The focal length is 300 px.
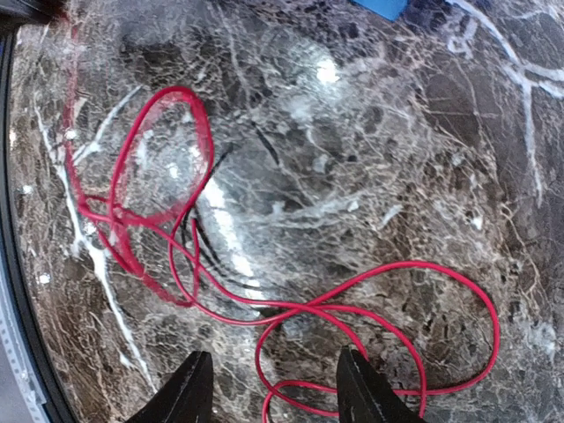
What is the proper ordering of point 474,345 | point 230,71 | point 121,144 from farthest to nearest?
1. point 121,144
2. point 230,71
3. point 474,345

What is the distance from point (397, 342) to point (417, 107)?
0.274 ft

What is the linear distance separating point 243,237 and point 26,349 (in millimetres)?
256

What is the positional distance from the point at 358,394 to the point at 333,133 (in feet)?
0.283

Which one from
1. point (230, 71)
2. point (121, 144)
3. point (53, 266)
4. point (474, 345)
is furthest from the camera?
point (53, 266)

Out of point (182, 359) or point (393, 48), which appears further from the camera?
point (182, 359)

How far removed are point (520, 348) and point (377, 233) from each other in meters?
0.073

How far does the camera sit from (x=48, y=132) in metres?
0.178

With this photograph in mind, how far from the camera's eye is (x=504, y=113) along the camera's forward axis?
0.082m

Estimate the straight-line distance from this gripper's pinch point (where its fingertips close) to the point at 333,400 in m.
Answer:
0.033

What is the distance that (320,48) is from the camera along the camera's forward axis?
0.107m

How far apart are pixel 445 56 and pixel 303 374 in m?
0.133

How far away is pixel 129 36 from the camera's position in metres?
0.149

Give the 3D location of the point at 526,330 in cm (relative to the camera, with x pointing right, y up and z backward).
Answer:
(9.1, -4.3, -7.7)

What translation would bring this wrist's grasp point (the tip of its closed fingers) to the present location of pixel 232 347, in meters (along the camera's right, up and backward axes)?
(-0.018, -0.005, -0.024)

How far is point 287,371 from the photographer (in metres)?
0.109

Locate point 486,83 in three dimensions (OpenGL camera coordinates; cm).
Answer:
(7.7, 4.7, -8.5)

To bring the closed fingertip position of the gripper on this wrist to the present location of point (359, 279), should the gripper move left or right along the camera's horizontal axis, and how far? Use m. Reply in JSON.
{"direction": "right", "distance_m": 0.028}

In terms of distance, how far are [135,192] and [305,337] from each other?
10.3 cm

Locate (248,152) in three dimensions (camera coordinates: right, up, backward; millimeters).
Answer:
(-10, 24, -117)

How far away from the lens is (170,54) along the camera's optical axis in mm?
135

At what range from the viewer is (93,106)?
0.156m

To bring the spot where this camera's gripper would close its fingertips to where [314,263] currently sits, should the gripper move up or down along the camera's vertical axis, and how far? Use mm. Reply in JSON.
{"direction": "up", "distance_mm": 34}

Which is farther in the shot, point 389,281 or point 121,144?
point 121,144

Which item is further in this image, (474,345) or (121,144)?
(121,144)

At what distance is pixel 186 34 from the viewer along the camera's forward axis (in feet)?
0.433

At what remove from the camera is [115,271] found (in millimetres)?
143
